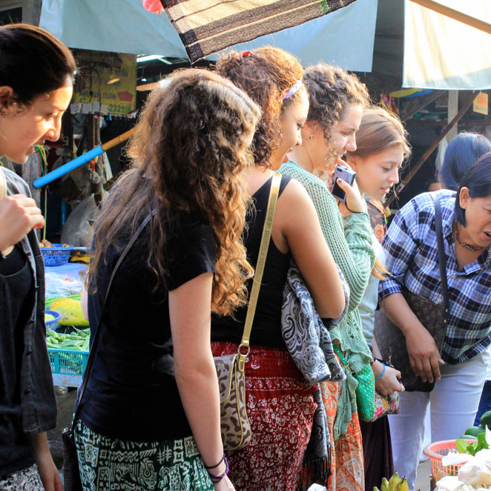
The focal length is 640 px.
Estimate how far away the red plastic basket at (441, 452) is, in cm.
213.9
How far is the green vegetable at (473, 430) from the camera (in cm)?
258.4
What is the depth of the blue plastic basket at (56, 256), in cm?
494.5
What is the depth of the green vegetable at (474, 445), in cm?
212.1
